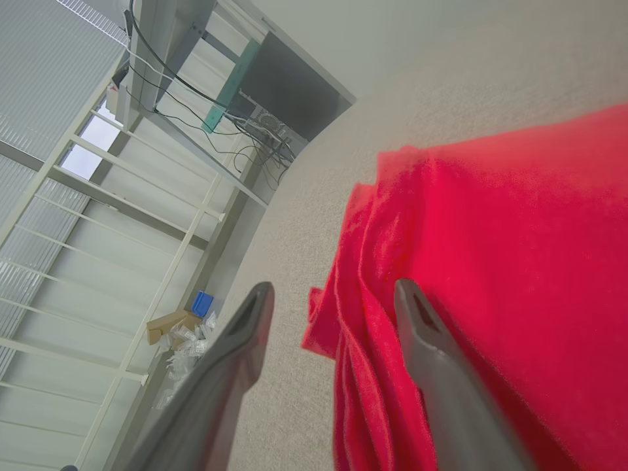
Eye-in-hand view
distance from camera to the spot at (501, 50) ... 0.2 meters
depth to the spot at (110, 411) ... 1.9 meters
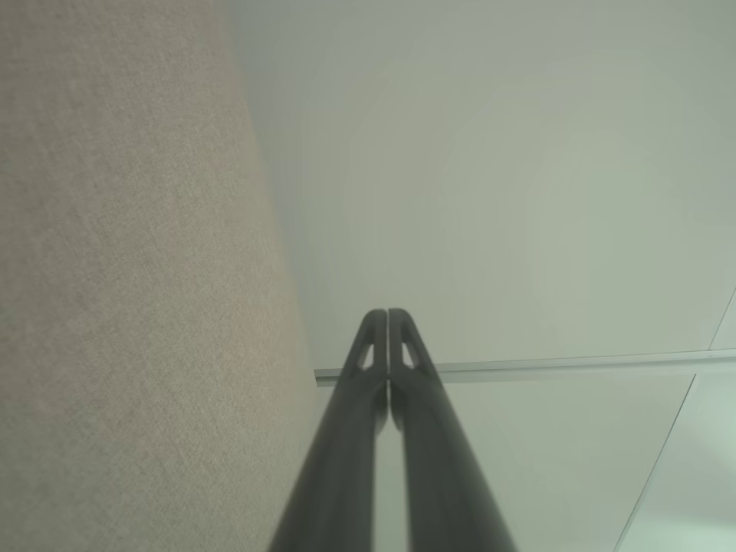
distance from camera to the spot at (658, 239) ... 0.6 meters
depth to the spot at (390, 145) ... 0.6 meters
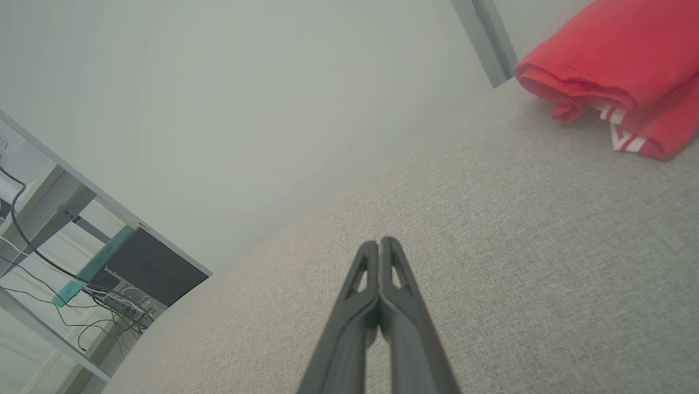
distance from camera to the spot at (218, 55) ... 0.7 meters
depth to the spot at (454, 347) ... 0.2 meters
